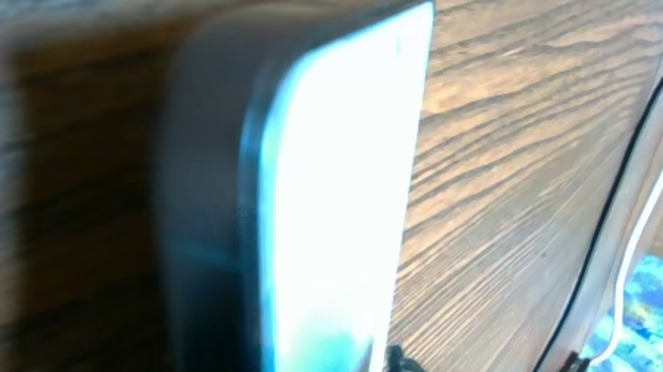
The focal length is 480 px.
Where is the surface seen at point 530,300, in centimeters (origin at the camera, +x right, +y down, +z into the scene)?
(11.3, 6.5, 26.7)

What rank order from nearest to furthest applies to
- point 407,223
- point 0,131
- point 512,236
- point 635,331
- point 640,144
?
point 0,131 < point 407,223 < point 512,236 < point 640,144 < point 635,331

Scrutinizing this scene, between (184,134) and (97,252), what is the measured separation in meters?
0.020

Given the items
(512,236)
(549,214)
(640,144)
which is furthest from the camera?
(640,144)

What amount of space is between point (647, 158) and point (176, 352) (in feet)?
1.479

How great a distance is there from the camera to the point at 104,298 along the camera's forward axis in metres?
0.066

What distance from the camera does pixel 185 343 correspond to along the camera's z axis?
7.5 centimetres

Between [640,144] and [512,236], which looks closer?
[512,236]

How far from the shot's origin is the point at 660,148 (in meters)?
0.438

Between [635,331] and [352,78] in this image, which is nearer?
[352,78]

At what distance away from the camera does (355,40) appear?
6.7 centimetres

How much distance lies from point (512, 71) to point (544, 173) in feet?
0.251

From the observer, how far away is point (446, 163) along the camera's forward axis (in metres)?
0.130

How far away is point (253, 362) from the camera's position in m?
0.064

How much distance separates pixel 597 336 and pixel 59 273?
2.298ft

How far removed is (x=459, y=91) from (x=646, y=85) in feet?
0.784

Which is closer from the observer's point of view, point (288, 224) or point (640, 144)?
point (288, 224)

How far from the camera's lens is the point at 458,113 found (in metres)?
0.125

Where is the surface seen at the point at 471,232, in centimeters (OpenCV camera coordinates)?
(4.7, 1.6, 16.1)

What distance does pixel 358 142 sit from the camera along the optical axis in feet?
0.246

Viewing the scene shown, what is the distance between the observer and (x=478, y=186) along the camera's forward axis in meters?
0.153

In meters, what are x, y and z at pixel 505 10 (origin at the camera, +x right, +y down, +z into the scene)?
(0.045, -0.045, 0.125)

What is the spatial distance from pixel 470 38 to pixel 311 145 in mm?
72
